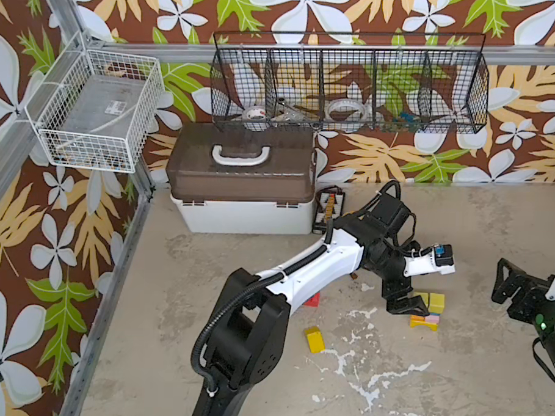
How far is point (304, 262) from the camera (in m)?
0.612
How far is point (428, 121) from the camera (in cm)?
109.5
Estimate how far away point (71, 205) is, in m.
0.925
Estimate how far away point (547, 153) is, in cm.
118.2
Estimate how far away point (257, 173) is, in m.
0.950
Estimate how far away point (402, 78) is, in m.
0.978
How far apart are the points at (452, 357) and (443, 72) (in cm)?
60.8
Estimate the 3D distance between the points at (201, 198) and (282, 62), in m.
0.349
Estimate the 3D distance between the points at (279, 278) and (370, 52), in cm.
57.8
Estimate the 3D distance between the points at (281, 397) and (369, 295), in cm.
29.1
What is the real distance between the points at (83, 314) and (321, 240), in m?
0.636
